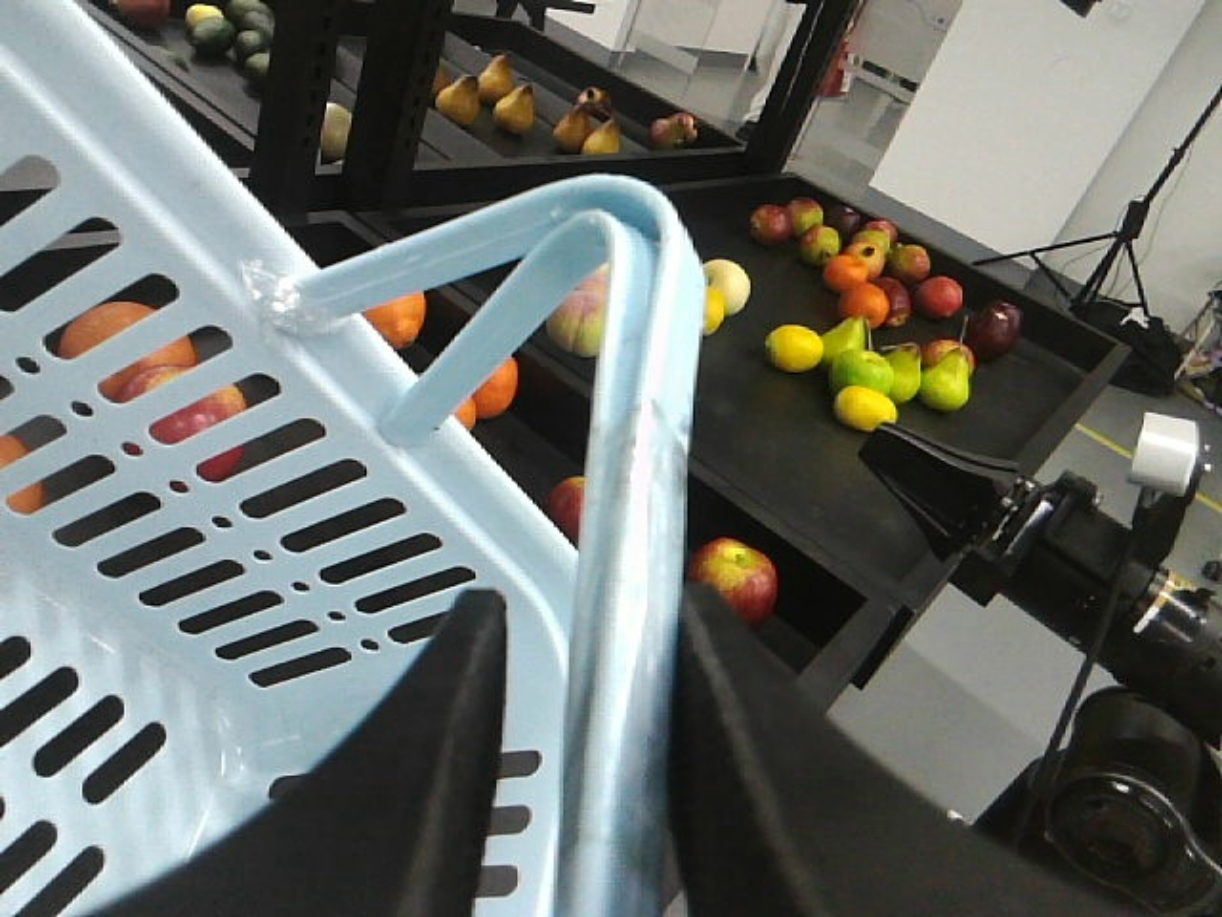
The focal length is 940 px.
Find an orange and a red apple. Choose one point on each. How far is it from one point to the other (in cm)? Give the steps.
Orange: at (405, 319), depth ≈ 94.5 cm
Red apple: at (739, 572), depth ≈ 74.4 cm
Difference across the image ≈ 37.4 cm
Depth difference = 94.5 − 74.4 = 20.1 cm
Straight-line distance = √(difference across the image² + depth difference²) = √(37.4² + 20.1²) = 42.5 cm
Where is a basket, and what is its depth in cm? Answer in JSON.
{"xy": [205, 629], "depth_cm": 32.6}
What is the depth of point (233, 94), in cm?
142.7
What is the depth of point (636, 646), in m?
0.114
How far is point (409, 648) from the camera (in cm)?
31.2
